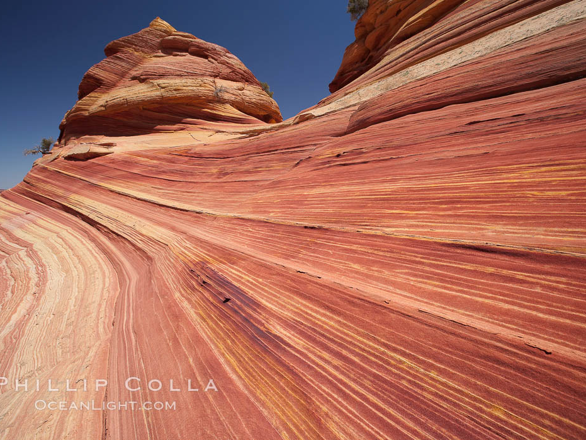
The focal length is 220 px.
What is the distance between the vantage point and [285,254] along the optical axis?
2.95 metres

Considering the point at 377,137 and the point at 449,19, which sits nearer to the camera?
the point at 377,137

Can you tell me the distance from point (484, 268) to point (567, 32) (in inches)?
178

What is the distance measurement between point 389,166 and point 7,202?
15680mm

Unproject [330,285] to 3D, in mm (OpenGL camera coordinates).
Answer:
(380, -649, -2191)

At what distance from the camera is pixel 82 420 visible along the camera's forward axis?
5.85 ft

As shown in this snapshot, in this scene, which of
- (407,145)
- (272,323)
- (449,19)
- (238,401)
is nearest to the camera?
(238,401)

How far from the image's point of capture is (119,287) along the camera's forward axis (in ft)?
13.1

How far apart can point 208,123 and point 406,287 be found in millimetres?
14185

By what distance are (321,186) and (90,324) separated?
13.4 feet

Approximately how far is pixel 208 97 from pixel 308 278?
14.7 m

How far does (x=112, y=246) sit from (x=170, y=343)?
4.58m

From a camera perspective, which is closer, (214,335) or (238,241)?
(214,335)

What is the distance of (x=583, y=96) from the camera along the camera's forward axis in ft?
7.80

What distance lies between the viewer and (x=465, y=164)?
2713mm

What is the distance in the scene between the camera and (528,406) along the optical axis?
1082 mm

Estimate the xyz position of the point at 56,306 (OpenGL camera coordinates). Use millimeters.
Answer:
(-3955, -1451, -3791)

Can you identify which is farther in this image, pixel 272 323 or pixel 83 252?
pixel 83 252

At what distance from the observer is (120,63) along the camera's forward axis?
47.4ft

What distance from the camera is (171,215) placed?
5554mm

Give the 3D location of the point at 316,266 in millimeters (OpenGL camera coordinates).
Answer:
(286, -532, -2533)

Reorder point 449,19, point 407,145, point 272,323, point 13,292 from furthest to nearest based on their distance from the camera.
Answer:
point 449,19, point 13,292, point 407,145, point 272,323

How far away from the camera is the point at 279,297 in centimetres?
235
